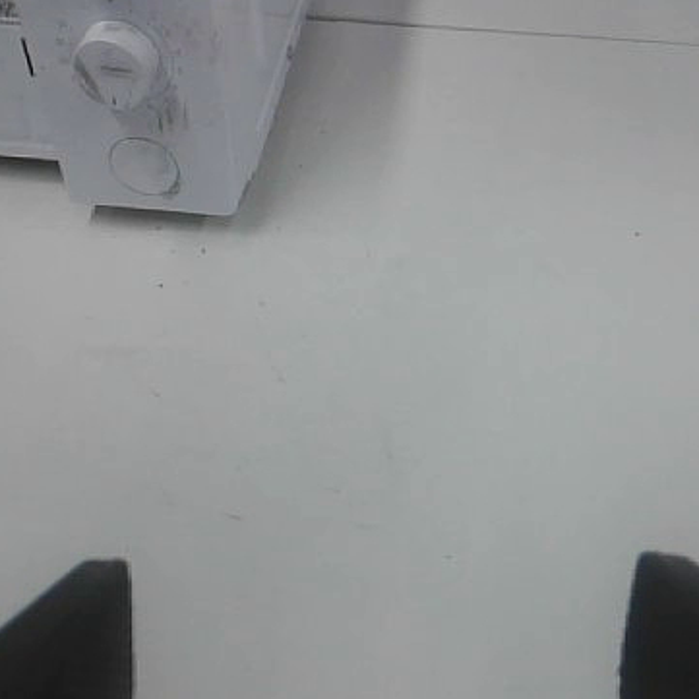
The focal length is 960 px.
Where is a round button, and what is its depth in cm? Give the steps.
Location: (144, 165)
Edges: (111, 166), (177, 166)
Size in pixels = 177 − 111 = 66 px
True size ≈ 3.5 cm
Depth = focal length × true size / size in pixels = 960 × 3.5 / 66 = 50.9 cm
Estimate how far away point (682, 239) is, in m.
0.55
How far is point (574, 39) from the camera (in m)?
0.69
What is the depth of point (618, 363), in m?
0.48
